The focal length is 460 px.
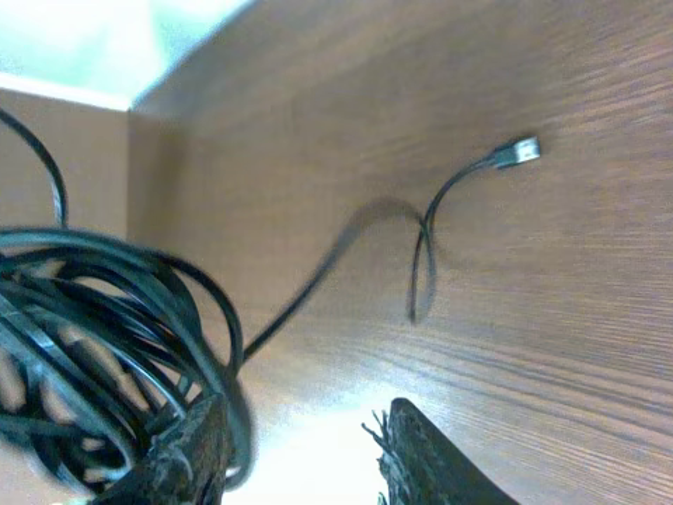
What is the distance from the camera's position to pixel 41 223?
862mm

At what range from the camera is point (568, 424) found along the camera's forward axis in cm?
27.6

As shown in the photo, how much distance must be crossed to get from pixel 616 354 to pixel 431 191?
164mm

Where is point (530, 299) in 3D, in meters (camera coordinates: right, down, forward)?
(0.123, 0.030, 0.295)

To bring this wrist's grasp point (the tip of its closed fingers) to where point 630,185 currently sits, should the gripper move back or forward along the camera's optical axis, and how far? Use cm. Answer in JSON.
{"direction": "forward", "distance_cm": 16.0}

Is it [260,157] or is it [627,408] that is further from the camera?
[260,157]

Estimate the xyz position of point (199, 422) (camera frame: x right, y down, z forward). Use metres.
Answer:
(-0.023, 0.029, 0.076)

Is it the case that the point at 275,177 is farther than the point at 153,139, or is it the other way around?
the point at 153,139

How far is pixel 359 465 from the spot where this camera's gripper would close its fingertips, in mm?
354

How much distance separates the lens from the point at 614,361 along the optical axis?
0.259m

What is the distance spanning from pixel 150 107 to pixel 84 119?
0.539 ft

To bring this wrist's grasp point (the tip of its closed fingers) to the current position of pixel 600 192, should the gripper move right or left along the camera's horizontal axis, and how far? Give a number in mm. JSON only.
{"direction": "right", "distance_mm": 156}

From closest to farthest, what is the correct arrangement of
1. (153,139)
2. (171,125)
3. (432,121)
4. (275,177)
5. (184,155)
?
(432,121), (275,177), (184,155), (171,125), (153,139)

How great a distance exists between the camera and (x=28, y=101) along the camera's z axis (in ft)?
2.800

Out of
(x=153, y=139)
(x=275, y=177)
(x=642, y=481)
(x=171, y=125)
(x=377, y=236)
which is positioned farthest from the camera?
(x=153, y=139)

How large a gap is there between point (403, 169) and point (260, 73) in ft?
0.918

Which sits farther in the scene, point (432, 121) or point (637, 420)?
point (432, 121)

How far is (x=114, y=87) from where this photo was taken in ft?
2.917

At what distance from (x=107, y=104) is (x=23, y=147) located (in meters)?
0.192

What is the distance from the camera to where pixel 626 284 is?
0.256m

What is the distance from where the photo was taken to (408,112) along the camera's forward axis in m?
0.376

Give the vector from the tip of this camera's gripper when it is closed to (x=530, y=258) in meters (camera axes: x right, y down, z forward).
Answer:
(0.129, -0.031, 0.201)

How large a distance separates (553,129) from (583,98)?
23 millimetres

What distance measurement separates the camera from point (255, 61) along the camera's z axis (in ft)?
1.865

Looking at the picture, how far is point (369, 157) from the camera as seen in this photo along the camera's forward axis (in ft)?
1.342

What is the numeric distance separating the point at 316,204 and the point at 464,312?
0.199 meters

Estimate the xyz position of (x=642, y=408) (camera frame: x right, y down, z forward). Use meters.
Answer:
(0.162, 0.083, 0.249)
